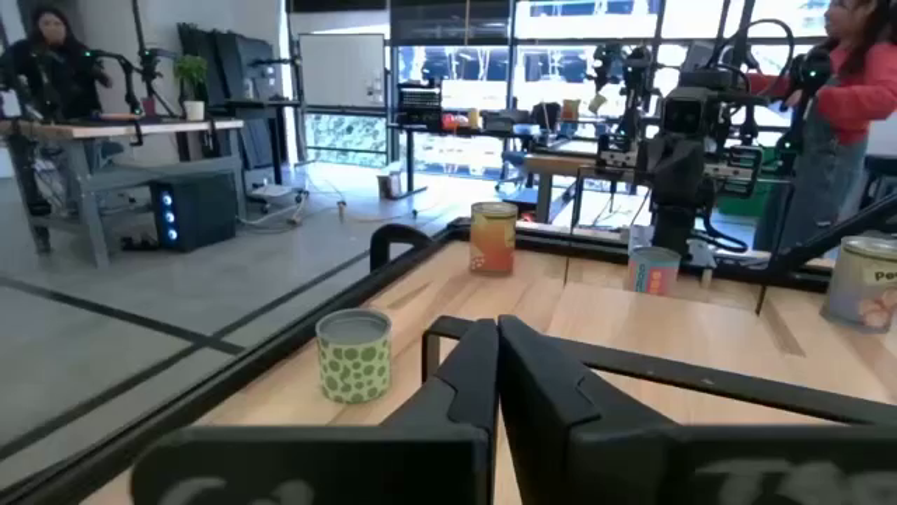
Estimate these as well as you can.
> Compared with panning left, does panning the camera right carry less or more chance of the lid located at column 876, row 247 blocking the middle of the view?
more
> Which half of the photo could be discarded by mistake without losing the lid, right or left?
left
